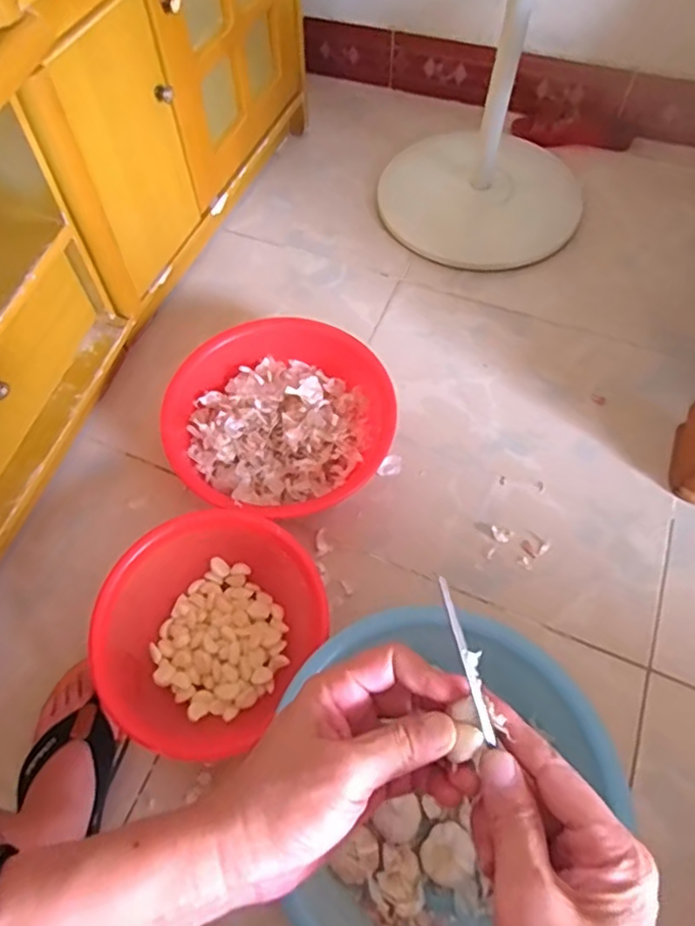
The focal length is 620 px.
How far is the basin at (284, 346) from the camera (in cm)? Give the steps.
Edges: (159, 420), (397, 420)
Actual size: about 34.6 cm
Size in the image = 397 - 159 = 238 px
Distance from the camera = focal length * actual size / size in the image = 620 * 34.6 / 238 = 90.1 cm
